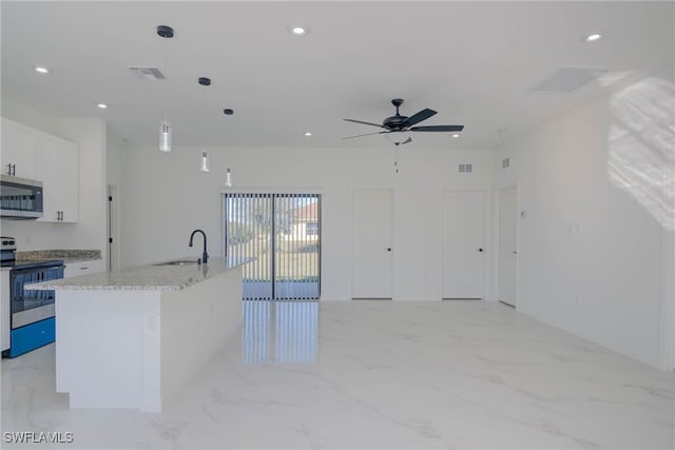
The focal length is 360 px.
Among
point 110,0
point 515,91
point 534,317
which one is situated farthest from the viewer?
point 534,317

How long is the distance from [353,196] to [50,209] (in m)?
4.59

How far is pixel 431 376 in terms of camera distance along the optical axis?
329 centimetres

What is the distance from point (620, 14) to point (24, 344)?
6.01 meters

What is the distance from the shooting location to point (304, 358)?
371cm

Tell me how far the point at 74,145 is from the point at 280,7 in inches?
163

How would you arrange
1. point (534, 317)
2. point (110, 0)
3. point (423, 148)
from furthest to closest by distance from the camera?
point (423, 148)
point (534, 317)
point (110, 0)

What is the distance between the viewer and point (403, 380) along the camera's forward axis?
10.5 feet

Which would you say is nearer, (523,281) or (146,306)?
(146,306)

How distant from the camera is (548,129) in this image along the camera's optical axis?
5125 mm

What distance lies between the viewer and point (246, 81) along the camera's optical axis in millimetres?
3715

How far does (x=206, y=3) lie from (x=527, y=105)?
151 inches

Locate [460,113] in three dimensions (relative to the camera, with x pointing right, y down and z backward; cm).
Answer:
(161, -146, -471)

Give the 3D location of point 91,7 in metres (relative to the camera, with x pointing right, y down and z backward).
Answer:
(-1.70, -1.50, -2.48)

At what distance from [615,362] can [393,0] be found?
4.02m

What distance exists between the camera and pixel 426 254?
6781 millimetres

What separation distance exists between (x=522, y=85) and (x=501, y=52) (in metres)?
0.91

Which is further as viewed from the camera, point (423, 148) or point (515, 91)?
point (423, 148)

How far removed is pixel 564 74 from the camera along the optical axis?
3.50 m

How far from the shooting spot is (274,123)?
5207 millimetres

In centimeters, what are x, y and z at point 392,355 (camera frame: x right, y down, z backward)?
(59, 139, -383)

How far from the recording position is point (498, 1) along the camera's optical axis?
240 centimetres

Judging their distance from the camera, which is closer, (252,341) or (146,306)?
(146,306)
